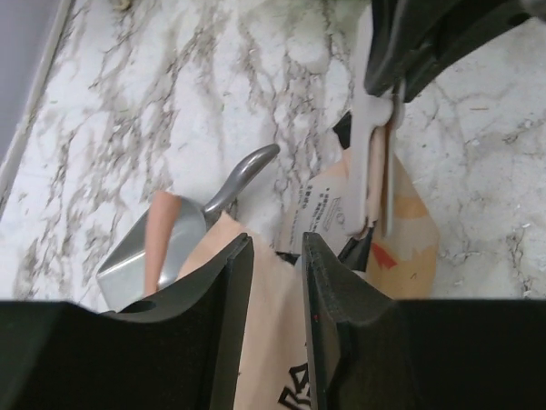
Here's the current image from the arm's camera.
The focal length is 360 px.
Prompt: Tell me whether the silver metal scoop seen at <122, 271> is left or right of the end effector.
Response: left

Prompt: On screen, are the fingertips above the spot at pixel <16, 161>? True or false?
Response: False.

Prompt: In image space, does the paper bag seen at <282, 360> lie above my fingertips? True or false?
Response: False.

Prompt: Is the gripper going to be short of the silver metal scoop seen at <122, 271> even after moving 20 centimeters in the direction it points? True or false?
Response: False.

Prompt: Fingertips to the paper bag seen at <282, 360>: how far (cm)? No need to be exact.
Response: 7

